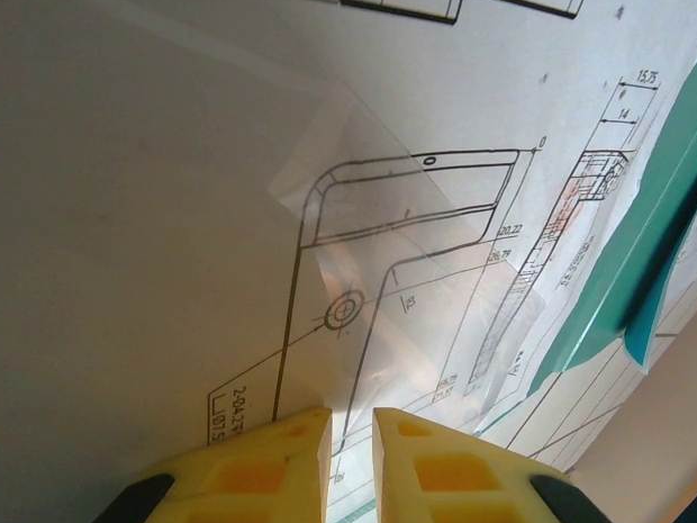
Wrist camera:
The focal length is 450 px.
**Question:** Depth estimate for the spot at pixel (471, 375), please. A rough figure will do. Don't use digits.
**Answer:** Twelve centimetres.

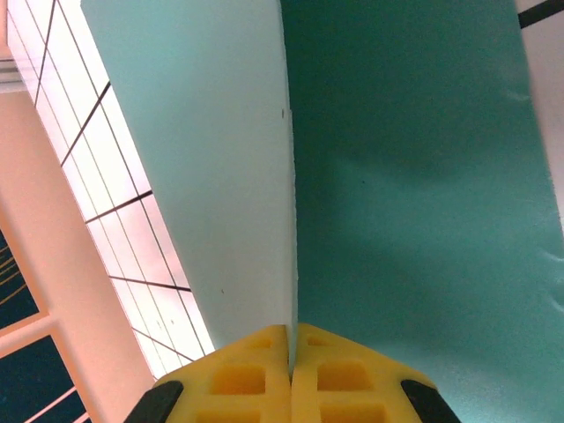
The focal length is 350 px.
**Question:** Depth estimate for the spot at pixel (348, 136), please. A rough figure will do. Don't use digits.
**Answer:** Fourteen centimetres.

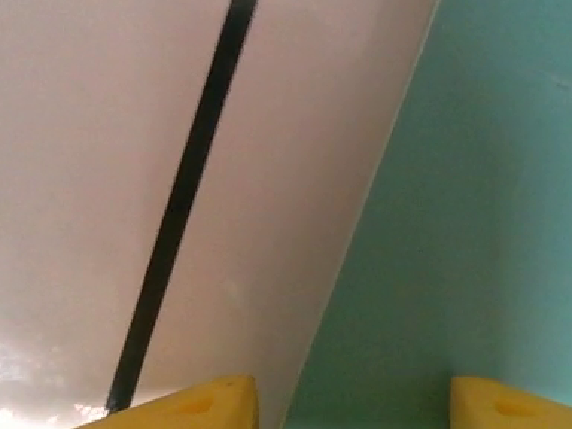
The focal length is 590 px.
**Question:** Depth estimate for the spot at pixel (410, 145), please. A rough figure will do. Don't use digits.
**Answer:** Nine centimetres.

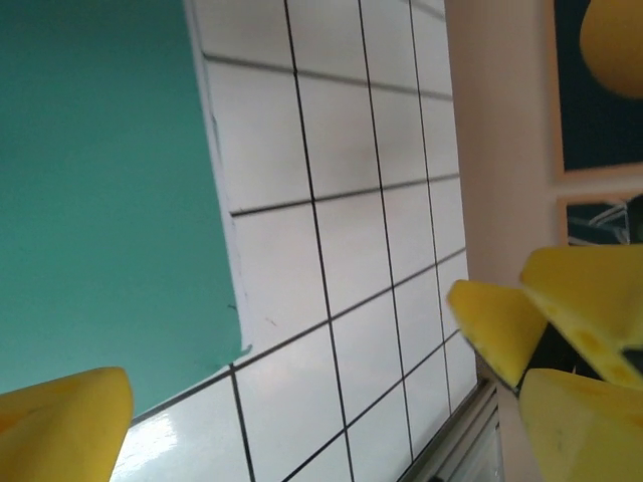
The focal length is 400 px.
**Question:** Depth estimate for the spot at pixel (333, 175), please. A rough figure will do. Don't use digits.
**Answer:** Thirty-four centimetres.

